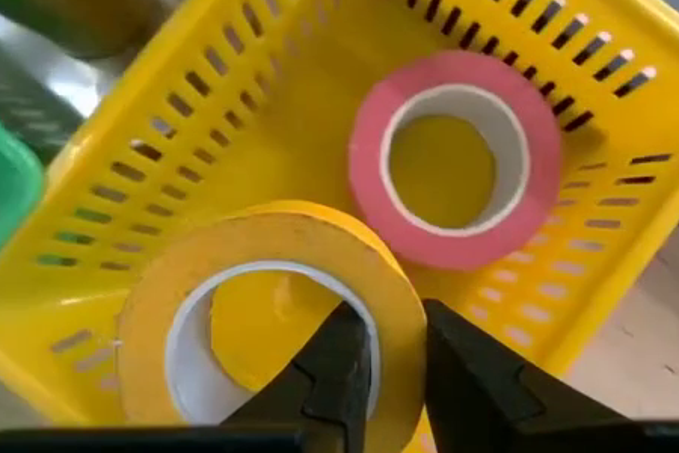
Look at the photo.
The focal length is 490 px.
Question: Is the breadth of the pink tape roll at 460,85 smaller than 3.5cm?
Answer: No.

Question: Tell me the distance from the viewpoint to the pink tape roll at 460,85. I need it in centimeters. Round it.
Answer: ~13cm.

